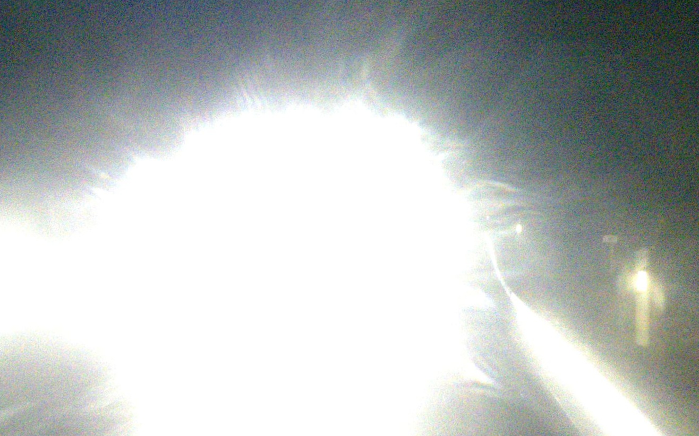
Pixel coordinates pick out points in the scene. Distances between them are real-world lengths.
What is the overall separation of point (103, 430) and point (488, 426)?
8.56 ft

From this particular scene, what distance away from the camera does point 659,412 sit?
1213 cm

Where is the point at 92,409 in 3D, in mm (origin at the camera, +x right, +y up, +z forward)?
(-1881, -1396, 13360)

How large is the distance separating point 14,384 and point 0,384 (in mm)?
169

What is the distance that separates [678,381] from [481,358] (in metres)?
3.99

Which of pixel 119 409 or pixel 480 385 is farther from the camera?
pixel 480 385

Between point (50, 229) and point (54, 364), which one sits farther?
point (50, 229)

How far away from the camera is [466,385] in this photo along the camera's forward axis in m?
15.4

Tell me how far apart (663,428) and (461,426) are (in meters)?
1.59

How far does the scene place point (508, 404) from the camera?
46.5ft

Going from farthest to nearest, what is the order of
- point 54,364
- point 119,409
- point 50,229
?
point 50,229
point 54,364
point 119,409

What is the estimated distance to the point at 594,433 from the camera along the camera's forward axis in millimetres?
12142

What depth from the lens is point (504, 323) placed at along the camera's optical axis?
903 inches

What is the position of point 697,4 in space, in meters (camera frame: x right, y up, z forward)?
(7.74, 4.72, 40.29)

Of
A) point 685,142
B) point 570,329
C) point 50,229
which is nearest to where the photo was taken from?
point 570,329

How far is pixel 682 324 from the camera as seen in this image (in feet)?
66.8

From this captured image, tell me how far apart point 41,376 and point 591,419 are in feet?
17.4

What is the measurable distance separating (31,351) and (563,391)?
20.6ft

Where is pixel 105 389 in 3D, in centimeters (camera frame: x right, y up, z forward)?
(-195, -136, 1458)

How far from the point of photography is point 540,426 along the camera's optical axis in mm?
12518

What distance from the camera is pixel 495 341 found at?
20010 millimetres

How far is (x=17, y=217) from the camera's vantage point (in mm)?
30877

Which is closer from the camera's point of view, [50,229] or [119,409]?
[119,409]
